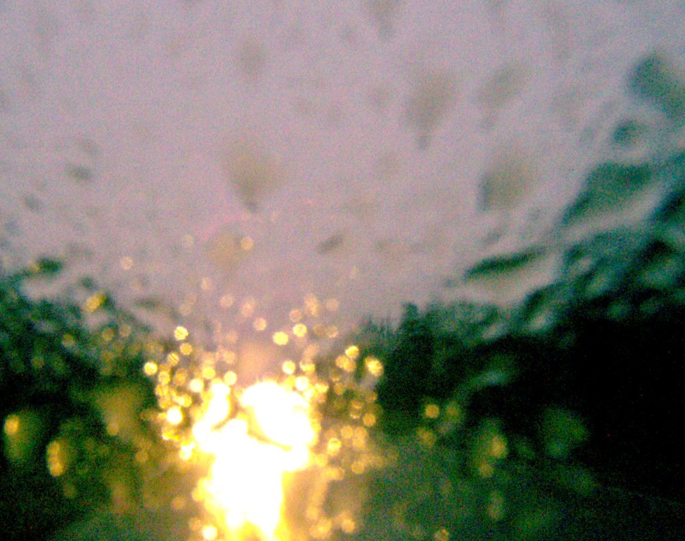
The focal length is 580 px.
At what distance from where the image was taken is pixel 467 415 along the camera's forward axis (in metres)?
26.7

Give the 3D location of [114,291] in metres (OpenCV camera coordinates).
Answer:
(-17.70, 1.37, 43.86)

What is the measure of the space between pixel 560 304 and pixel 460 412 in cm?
701

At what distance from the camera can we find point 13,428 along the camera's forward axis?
700 inches

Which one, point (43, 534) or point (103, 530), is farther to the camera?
point (103, 530)

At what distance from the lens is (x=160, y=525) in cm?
721

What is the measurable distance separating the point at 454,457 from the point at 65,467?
35.3ft

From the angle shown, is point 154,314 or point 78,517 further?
point 154,314

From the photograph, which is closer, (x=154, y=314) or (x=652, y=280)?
(x=652, y=280)

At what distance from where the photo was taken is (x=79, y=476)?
1291 cm

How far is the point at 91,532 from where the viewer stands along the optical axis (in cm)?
684

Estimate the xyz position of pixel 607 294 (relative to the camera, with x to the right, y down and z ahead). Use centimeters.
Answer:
(827, 97, 2054)

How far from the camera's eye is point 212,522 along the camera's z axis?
7388 mm

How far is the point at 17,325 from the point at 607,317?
95.0 ft

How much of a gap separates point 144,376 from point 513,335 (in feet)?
115

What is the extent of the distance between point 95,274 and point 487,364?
94.6 ft

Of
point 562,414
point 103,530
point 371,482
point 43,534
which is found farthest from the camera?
point 562,414

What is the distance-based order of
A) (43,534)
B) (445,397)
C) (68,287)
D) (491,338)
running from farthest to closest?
(68,287)
(445,397)
(491,338)
(43,534)

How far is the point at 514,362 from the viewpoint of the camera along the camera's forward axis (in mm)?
23981

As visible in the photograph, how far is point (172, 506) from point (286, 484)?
301cm

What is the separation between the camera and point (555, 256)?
21.8 m

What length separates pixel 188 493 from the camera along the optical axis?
32.4 feet

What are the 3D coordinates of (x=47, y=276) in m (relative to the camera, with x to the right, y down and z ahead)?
(-32.88, 0.29, 62.29)
